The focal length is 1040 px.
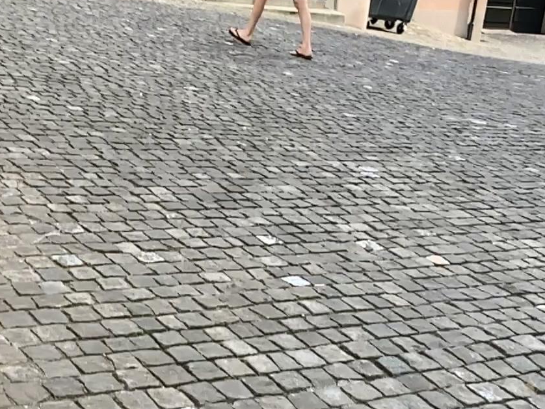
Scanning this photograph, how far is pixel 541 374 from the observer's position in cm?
343

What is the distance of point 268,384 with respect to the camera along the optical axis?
9.80 feet

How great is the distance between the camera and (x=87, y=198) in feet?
14.5

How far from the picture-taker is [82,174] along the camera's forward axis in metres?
4.76

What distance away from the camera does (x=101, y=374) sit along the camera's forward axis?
2847 mm

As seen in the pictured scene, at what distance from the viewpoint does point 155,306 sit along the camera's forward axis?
341 centimetres

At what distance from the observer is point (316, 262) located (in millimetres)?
4155
